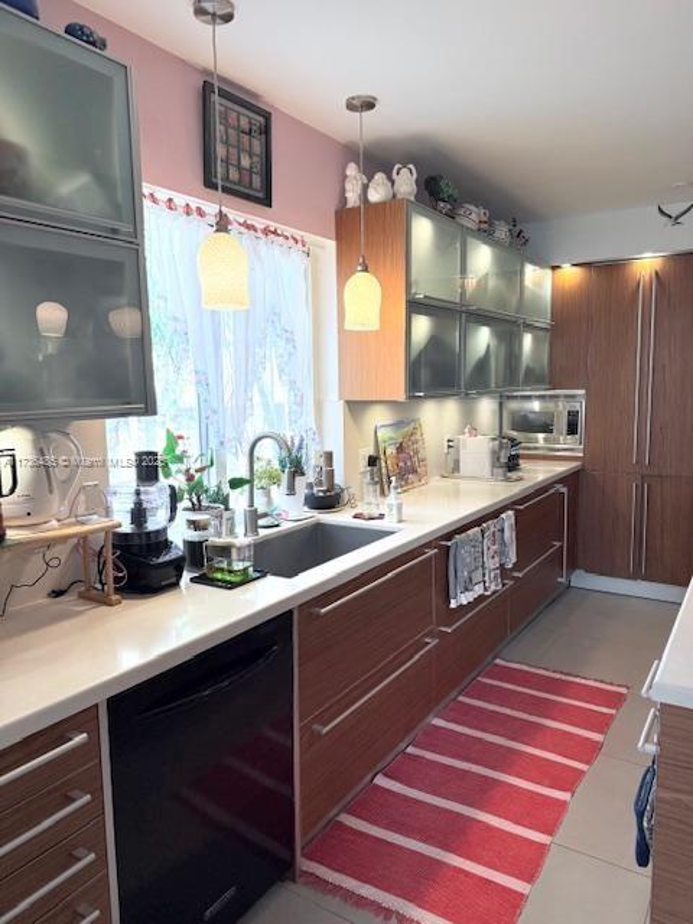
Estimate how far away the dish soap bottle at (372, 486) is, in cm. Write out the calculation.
Opposite edges: (370, 454), (372, 518)
Physical span ≈ 29.9 cm
Span in pixels = √((372 - 370)² + (518 - 454)²) = 64 px
Focal length ≈ 660 px
Depth = focal length × physical span / span in pixels = 660 × 29.9 / 64 = 308.3 cm
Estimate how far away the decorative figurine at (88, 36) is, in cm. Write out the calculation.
Opposite edges: (65, 26), (107, 45)
Physical span ≈ 10.9 cm
Span in pixels = √((107 - 65)² + (45 - 26)²) = 46 px
Depth = focal length × physical span / span in pixels = 660 × 10.9 / 46 = 156.4 cm
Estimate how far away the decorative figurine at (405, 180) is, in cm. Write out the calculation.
Opposite edges: (405, 164), (405, 200)
Physical span ≈ 15.7 cm
Span in pixels = 200 - 164 = 36 px
Depth = focal length × physical span / span in pixels = 660 × 15.7 / 36 = 287.8 cm
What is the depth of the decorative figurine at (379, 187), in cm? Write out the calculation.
Opposite edges: (379, 171), (379, 202)
Physical span ≈ 13.5 cm
Span in pixels = 202 - 171 = 31 px
Depth = focal length × physical span / span in pixels = 660 × 13.5 / 31 = 287.4 cm
